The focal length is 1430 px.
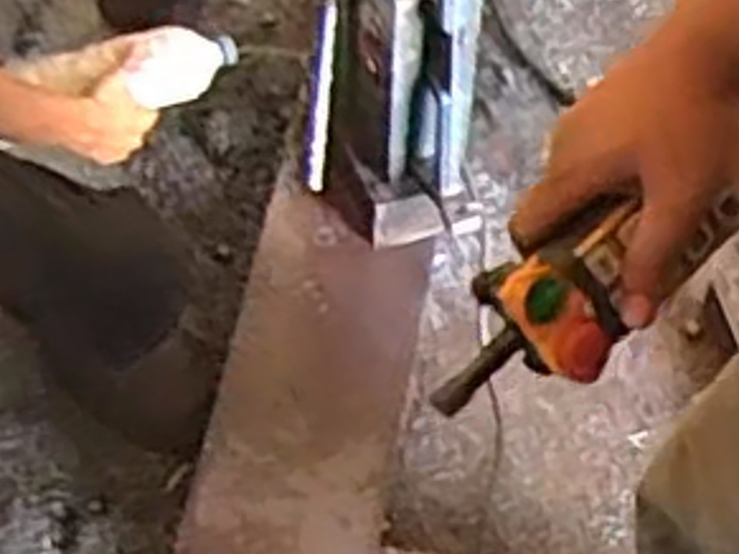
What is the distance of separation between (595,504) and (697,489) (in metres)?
0.675

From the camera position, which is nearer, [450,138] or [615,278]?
[615,278]

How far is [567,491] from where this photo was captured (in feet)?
5.036

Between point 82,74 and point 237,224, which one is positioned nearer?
point 82,74

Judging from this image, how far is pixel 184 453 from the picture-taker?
1.585 meters

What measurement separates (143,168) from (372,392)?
0.416 metres

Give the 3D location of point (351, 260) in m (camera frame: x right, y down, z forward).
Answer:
(-0.020, -0.019, 1.670)

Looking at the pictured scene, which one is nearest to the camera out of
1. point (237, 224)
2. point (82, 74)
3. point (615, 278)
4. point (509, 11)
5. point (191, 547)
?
point (615, 278)

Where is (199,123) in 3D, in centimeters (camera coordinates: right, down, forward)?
(-20.9, -19.0, 178.0)

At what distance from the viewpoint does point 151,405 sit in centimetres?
160.2

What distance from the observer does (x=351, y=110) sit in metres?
1.510

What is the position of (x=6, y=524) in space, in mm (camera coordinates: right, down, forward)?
(-382, 261, 1545)

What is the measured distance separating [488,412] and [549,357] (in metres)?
0.942

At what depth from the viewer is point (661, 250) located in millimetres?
623

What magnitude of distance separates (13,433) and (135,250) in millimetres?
251

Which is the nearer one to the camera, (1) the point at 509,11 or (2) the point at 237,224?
(2) the point at 237,224

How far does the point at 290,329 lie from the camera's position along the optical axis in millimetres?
1580

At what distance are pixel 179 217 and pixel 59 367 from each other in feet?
0.782

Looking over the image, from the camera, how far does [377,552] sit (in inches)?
57.28

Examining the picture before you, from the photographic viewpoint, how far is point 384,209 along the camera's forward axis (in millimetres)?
1556

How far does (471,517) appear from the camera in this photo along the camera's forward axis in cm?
152.3

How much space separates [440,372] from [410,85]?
350mm

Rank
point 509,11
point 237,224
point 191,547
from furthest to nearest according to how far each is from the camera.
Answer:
point 509,11 > point 237,224 > point 191,547
